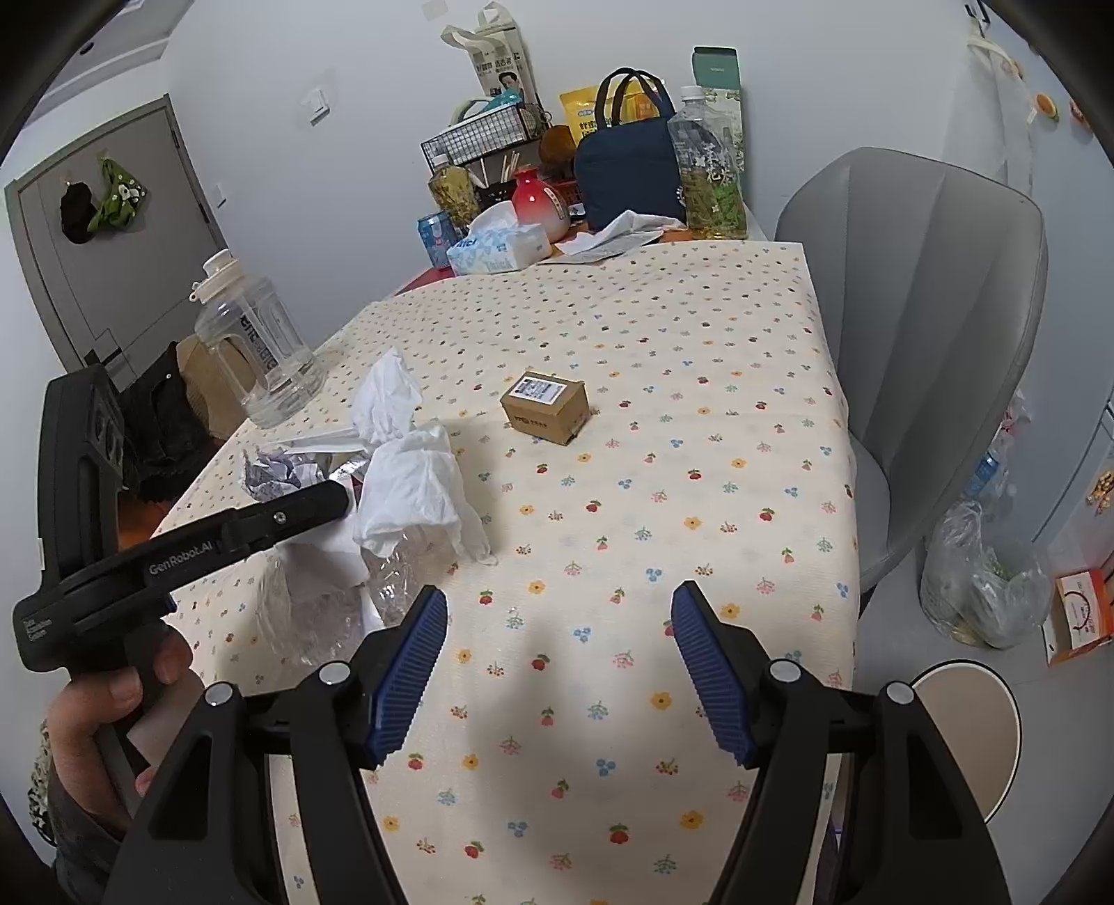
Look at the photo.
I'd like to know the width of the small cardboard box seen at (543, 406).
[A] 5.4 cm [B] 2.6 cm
A
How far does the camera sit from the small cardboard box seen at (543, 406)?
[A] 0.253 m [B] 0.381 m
A
